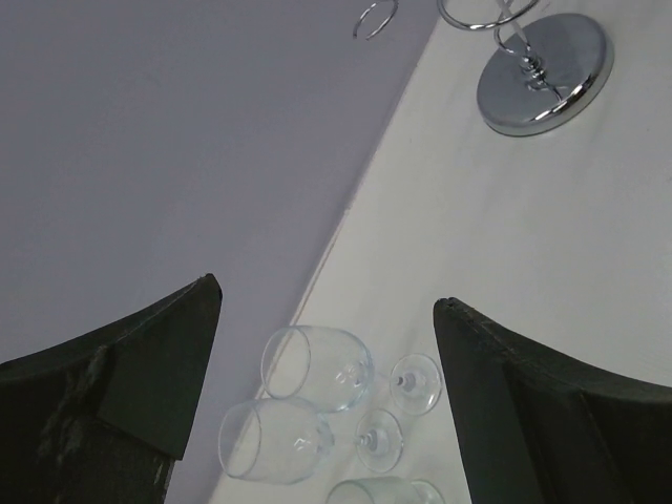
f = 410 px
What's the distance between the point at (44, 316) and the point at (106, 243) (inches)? 4.2 in
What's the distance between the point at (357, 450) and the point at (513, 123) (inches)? 17.1 in
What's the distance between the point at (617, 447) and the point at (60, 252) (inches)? 20.7 in
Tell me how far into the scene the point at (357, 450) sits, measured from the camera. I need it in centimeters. 50.2 cm
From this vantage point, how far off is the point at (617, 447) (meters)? 0.059 m
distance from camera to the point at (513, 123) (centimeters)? 47.7 cm
